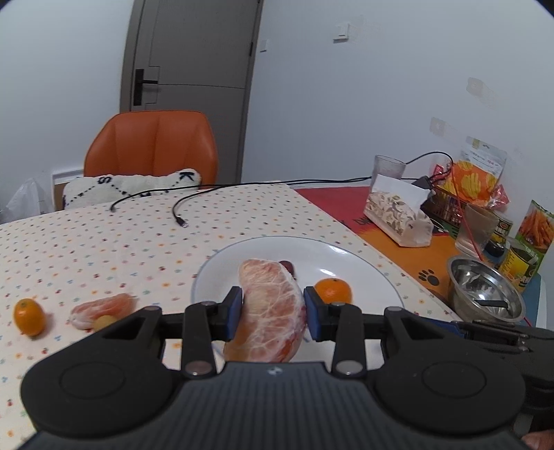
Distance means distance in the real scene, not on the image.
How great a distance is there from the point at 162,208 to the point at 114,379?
1.402 ft

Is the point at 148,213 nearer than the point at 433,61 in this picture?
Yes

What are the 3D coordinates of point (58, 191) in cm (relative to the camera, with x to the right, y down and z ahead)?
(-132.1, -24.3, 114.8)

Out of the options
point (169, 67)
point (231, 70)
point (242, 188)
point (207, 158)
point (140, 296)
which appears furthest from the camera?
point (231, 70)

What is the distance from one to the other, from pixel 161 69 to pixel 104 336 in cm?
169.5

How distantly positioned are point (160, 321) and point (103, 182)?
0.761m

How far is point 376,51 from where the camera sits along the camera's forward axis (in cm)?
77.3

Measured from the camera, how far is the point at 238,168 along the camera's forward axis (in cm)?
189.2

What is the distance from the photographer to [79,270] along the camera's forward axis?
25.6cm

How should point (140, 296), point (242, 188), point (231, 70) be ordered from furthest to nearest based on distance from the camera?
point (231, 70) → point (242, 188) → point (140, 296)

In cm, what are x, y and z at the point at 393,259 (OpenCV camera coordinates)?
(19.4, 4.6, 38.7)

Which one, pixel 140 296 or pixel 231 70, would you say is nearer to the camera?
pixel 140 296

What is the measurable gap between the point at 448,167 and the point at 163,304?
0.828m

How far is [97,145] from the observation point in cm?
67.5

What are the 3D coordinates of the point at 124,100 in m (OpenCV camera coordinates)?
(-0.908, -0.793, 1.221)

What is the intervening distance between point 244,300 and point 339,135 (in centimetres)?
106.4

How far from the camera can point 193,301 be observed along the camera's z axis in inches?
8.02

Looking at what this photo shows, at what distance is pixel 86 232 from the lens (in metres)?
0.331

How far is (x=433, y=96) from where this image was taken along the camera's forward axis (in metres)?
0.645

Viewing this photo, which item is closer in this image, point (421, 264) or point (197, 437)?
point (197, 437)

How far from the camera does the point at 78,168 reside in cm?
124.0

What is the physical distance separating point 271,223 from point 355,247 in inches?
5.77

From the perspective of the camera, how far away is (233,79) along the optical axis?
1529mm
